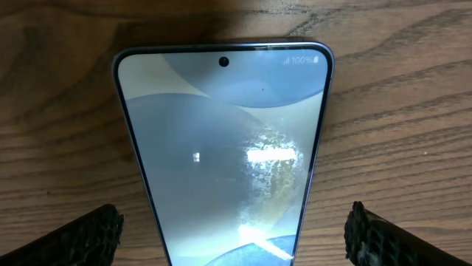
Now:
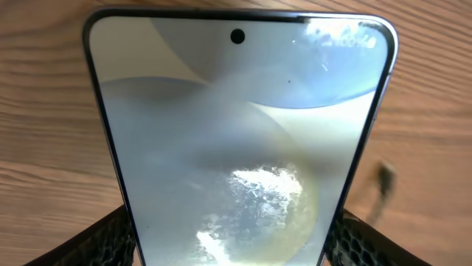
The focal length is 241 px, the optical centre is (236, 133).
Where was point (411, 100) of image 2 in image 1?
out of view
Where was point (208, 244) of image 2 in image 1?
out of view
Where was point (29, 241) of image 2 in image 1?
out of view
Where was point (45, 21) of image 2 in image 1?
[83, 73]
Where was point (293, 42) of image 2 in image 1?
moved
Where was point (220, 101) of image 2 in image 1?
moved
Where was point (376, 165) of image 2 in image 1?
out of view
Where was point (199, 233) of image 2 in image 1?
out of view
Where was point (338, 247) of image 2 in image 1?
on the gripper
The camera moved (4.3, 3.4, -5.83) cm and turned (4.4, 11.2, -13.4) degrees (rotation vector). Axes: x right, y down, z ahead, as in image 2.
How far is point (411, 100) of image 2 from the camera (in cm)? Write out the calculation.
In image 1: out of view, so can't triangulate
Depth ~ 18.9 cm
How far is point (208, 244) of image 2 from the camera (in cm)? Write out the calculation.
In image 1: out of view, so can't triangulate
Depth ~ 8.9 cm
